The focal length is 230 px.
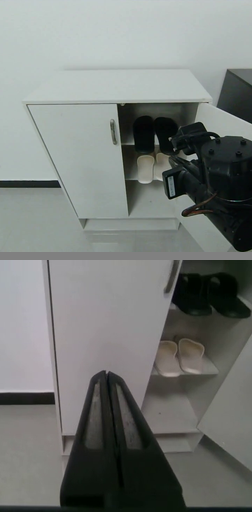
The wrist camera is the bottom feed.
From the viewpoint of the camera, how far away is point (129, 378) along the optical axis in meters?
0.59

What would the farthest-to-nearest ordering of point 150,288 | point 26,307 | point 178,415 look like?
point 178,415 → point 26,307 → point 150,288

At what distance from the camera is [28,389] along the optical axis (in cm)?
88.3

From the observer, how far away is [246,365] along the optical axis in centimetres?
62.7

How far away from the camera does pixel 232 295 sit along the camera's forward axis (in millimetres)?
600

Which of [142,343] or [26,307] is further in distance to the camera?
[26,307]

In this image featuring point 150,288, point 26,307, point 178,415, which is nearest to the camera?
point 150,288

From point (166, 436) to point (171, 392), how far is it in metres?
0.17

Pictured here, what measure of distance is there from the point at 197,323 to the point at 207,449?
0.47m

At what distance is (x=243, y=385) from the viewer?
65.2cm

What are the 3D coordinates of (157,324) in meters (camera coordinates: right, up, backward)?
(0.062, 0.131, -0.502)

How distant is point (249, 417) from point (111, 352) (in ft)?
1.37

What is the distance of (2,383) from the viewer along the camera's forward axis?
0.84 meters

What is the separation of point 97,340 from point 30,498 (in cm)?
54.5

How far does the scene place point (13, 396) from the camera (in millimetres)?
882

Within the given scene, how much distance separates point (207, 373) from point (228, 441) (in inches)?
8.62

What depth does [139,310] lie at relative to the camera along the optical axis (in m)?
0.47

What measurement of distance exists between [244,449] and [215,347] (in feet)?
1.01

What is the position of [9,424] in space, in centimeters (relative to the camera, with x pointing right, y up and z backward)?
(-46.1, -15.1, -84.6)

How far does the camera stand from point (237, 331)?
653mm

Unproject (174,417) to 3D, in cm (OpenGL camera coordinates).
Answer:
(16.7, -11.3, -85.3)

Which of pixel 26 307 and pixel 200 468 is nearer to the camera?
pixel 26 307

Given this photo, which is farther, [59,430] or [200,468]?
[200,468]
